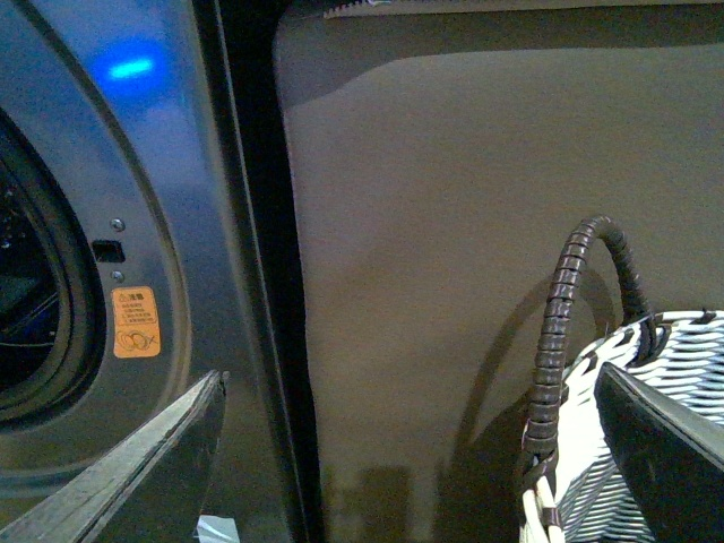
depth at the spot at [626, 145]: 24.2 centimetres
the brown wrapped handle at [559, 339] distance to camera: 17.3 centimetres
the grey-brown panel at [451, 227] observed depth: 27.5 centimetres
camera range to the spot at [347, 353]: 33.6 centimetres
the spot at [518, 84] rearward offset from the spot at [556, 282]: 5.1 centimetres
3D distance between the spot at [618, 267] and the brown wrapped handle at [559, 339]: 10.1 centimetres
